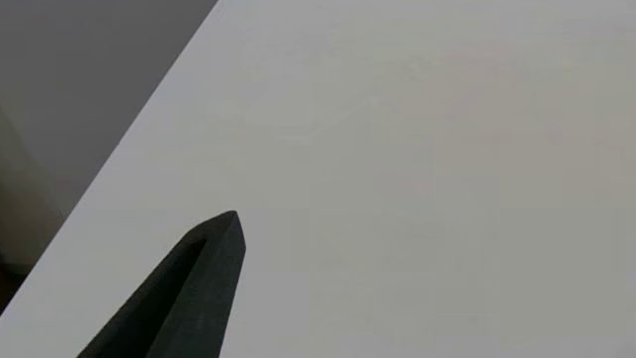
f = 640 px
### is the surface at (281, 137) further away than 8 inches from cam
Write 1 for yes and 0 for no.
1

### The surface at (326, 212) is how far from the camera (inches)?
The camera is 15.7 inches from the surface at (326, 212).

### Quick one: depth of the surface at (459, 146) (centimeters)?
Roughly 43.7 centimeters.

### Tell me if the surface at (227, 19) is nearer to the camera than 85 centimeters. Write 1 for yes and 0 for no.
1

